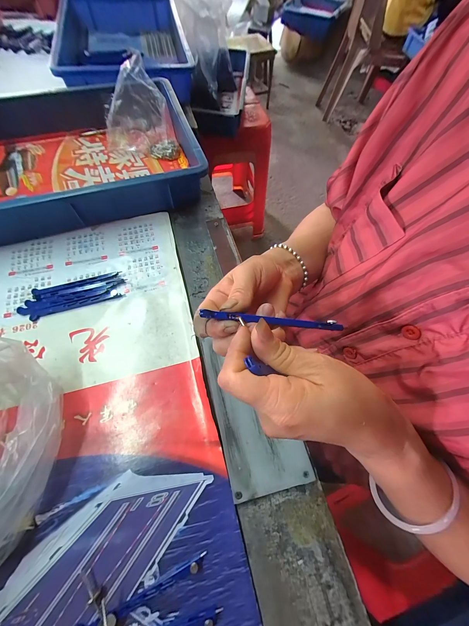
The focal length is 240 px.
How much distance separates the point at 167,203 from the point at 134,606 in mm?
501

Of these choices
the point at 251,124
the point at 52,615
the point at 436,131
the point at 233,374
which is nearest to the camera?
the point at 233,374

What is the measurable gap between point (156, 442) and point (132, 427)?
3.5cm

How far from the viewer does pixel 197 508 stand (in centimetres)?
26.1

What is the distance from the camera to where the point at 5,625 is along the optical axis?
0.217 metres

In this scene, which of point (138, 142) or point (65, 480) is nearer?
point (65, 480)

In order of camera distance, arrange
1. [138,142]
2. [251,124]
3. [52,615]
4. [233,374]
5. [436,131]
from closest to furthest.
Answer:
[233,374], [436,131], [52,615], [138,142], [251,124]

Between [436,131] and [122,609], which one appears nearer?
[436,131]

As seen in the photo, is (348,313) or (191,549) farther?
(191,549)

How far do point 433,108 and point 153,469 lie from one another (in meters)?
0.418

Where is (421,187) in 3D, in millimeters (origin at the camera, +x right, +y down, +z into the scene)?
(144, -96, 185)

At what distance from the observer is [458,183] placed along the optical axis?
0.168 m

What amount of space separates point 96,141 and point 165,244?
32.5 cm

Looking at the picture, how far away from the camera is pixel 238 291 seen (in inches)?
8.17

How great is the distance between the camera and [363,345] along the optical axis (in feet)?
0.723

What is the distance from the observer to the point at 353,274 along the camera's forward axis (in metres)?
0.228

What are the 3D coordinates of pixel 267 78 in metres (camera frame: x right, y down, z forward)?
(0.240, -1.698, 1.749)

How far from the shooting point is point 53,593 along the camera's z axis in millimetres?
228

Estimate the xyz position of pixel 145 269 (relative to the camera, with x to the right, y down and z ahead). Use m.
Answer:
(-0.142, -0.069, 0.383)

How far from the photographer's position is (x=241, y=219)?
1.132 meters

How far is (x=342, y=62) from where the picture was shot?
1582 mm

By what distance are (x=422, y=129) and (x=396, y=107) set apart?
0.092 feet

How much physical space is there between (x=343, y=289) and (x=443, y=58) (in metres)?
0.175
